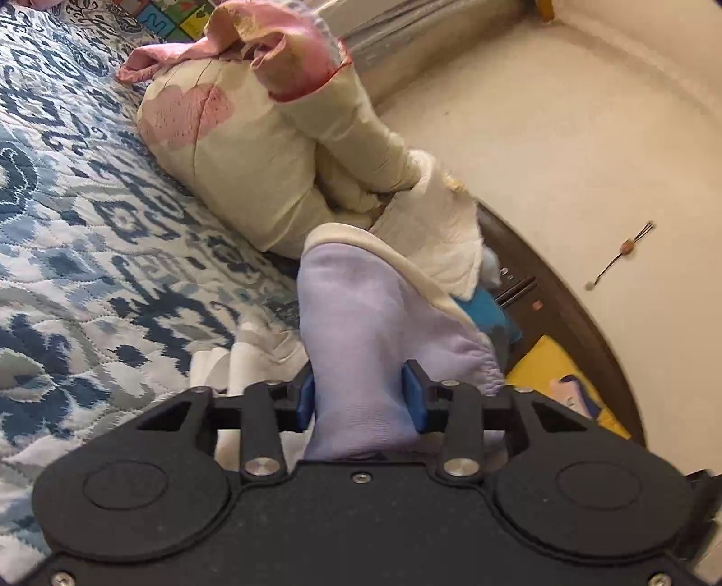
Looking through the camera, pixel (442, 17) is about 119 cm away.
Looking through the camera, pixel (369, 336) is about 14 cm away.
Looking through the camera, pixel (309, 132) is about 49 cm away.
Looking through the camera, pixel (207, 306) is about 39 cm away.
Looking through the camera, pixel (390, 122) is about 155 cm away.
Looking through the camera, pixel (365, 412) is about 11 cm away.
